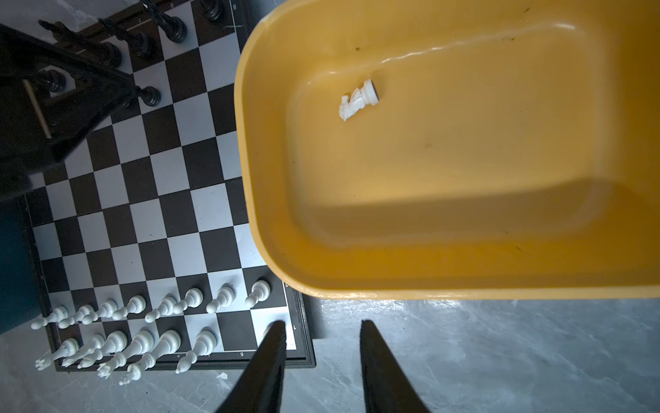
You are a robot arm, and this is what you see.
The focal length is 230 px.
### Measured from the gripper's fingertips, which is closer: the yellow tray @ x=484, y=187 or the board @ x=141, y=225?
yellow tray

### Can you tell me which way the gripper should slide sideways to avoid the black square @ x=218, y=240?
right

